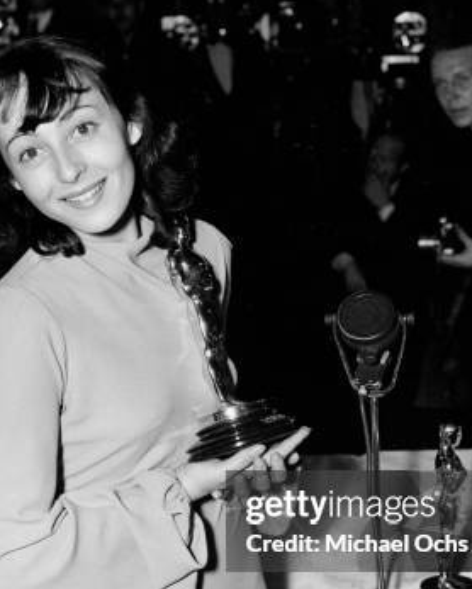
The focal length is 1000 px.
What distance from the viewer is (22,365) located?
821 millimetres

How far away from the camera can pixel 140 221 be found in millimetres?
1002

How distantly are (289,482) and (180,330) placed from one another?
202mm

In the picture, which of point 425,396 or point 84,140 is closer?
point 84,140

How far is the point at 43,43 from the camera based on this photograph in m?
0.88

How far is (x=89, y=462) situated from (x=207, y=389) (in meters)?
0.14

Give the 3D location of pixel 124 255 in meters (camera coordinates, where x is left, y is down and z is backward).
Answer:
(0.11, -0.04, -0.95)

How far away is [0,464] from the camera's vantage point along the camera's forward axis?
0.81m

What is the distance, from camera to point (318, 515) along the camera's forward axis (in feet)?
4.24

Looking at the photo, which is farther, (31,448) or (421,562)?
(421,562)

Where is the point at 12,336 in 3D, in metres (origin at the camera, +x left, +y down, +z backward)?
(0.18, 0.04, -0.83)

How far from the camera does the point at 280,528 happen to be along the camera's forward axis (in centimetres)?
106

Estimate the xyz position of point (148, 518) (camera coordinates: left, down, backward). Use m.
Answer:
(0.08, 0.20, -0.86)

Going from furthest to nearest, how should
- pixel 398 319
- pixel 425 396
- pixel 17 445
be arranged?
pixel 425 396 > pixel 398 319 > pixel 17 445

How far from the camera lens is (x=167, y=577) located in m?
0.87

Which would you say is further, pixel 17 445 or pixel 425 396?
pixel 425 396

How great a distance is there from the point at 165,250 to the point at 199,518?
0.27 m

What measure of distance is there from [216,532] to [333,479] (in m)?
0.51

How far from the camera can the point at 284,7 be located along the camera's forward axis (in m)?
4.40

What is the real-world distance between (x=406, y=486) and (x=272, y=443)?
0.45 meters

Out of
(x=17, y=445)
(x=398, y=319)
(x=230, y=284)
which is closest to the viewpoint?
(x=17, y=445)

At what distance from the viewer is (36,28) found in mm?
3986

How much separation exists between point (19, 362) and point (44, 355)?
0.02m
